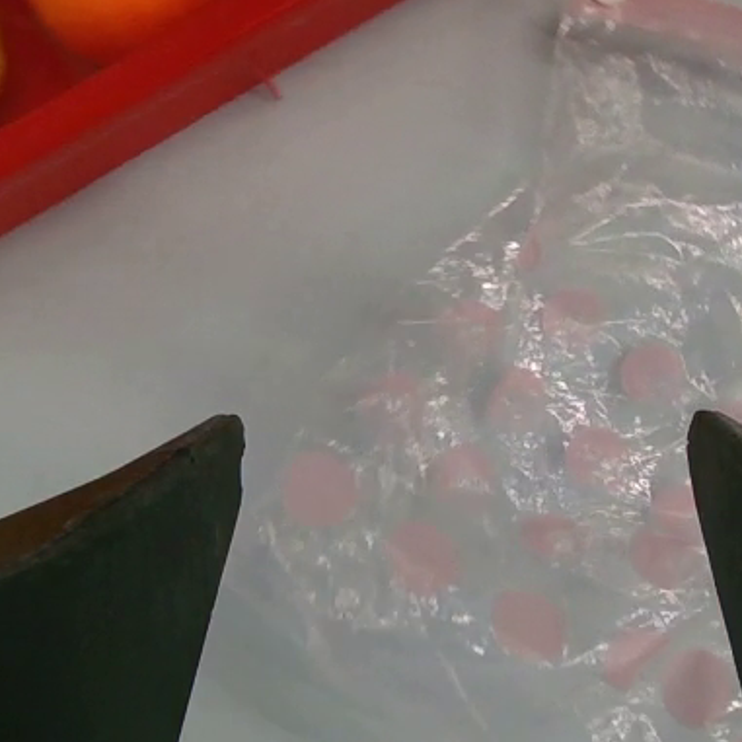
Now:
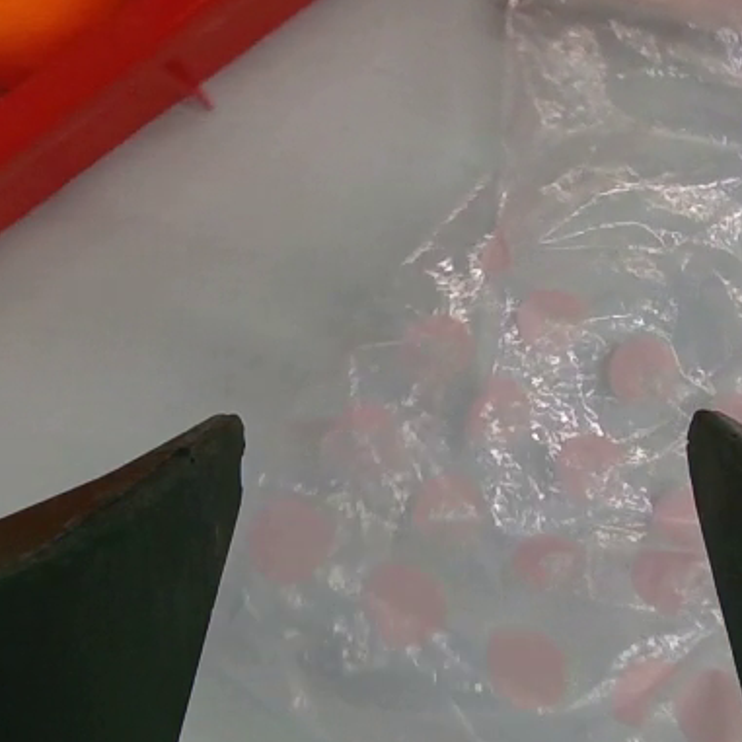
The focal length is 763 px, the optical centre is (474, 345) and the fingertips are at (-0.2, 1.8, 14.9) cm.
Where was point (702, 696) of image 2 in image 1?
[686, 671]
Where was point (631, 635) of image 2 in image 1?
[626, 607]
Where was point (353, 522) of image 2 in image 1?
[377, 483]
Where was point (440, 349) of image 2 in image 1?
[471, 333]
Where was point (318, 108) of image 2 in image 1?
[376, 107]
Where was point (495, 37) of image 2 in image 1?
[543, 60]
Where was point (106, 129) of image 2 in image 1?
[185, 107]
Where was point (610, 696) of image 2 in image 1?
[602, 661]
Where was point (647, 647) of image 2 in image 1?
[640, 618]
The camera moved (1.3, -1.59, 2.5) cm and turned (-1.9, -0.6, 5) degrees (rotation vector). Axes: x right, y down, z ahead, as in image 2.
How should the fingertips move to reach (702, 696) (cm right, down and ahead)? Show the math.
In image 1: (686, 671)
Lens distortion: small
Corrected for the turn = (686, 671) rotated by (1.9, 0.6, -5) degrees = (718, 623)
Disparity in y = 623 - 696 = -73 px
Pixels from centre = 623 - 345 = 278 px
Depth = (focal length * move down - pixels from centre * move ahead) / disparity = (763 * (-1.59) - 278 * 2.5) / (-73) = (-1213.17 - 695) / (-73) = -1908.17 / (-73) = 26.1 cm
Right of the camera = (x - centre x) * depth / focal length = (702 - 474) * 26.1 / 763 = 7.8 cm
Down from the camera = (y - centre y) * depth / focal length = (696 - 345) * 26.1 / 763 = 12.0 cm
From the fingertips = (right, down, depth) - fingertips = (7.8, 12.0, 26.1) - (-0.2, 1.8, 14.9) = (8.0, 10.2, 11.2) cm
Would the fingertips close on that exact spot? no
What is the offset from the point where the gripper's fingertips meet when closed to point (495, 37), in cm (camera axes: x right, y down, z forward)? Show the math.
In image 1: (543, 60)
Lens distortion: small
Corrected for the turn = (543, 60) rotated by (1.9, 0.6, -5) degrees = (525, 25)
Disparity in x = 525 - 495 = 30 px
Pixels from centre = 525 - 474 = 51 px
Depth = (focal length * move right - pixels from centre * move ahead) / disparity = (763 * 1.3 - 51 * 2.5) / 30 = (991.9 - 127.5) / 30 = 864.4 / 30 = 28.8 cm
Right of the camera = (x - centre x) * depth / focal length = (495 - 474) * 28.8 / 763 = 0.8 cm
Down from the camera = (y - centre y) * depth / focal length = (37 - 345) * 28.8 / 763 = -11.6 cm
From the fingertips = (right, down, depth) - fingertips = (0.8, -11.6, 28.8) - (-0.2, 1.8, 14.9) = (1.0, -13.4, 13.9) cm
Would the fingertips close on that exact spot? no
